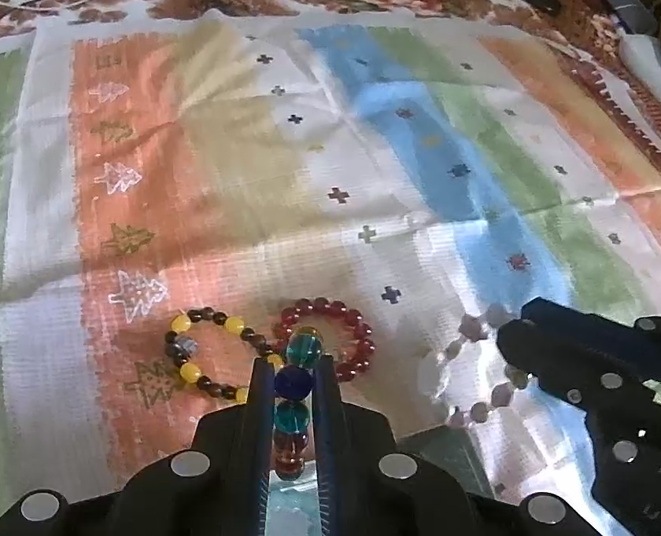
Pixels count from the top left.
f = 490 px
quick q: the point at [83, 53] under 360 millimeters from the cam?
Nope.
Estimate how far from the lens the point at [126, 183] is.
394 millimeters.
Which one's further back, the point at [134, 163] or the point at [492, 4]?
The point at [492, 4].
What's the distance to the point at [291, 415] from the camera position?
123 millimeters.
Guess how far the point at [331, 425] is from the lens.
92 millimeters.
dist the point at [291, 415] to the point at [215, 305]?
239 millimeters.
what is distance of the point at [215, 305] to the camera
350 millimeters.
